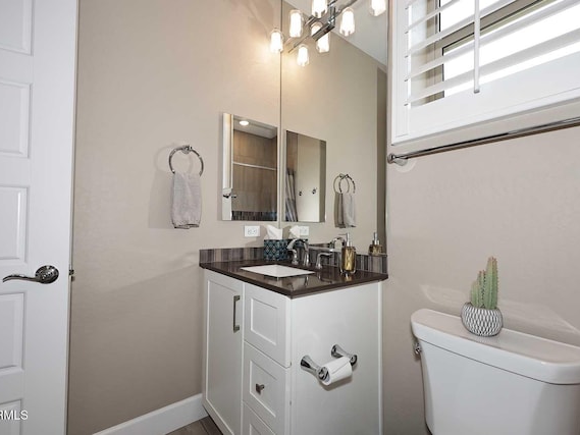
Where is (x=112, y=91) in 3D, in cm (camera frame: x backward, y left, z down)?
(-143, 93, -66)

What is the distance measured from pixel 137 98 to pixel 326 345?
1572 mm

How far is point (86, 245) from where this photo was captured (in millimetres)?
1345

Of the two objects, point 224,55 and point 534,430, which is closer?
point 534,430

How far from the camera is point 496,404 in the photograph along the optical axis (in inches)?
31.2

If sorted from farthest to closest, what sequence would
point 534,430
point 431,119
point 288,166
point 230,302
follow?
1. point 288,166
2. point 230,302
3. point 431,119
4. point 534,430

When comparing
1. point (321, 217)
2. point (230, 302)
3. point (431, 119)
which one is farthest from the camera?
point (321, 217)

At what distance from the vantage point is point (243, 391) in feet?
4.16

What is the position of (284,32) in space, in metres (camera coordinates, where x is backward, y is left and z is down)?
(-2.12, 0.04, -1.41)

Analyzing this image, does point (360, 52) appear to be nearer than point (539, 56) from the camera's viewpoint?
No

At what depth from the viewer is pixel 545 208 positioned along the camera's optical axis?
915 mm

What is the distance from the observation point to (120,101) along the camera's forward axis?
4.76 feet

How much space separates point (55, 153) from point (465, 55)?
163cm

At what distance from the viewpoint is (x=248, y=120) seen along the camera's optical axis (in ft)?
6.30

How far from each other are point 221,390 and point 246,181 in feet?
4.09

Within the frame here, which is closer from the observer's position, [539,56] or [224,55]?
[539,56]

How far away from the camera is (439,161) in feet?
3.79

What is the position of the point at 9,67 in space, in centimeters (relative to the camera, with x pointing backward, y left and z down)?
(-101, 105, -56)

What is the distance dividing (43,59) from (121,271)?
0.99 meters

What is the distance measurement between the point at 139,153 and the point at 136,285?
0.72 metres

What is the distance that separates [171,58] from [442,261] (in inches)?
70.0

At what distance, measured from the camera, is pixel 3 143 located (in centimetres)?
100

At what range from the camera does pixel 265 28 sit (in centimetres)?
205
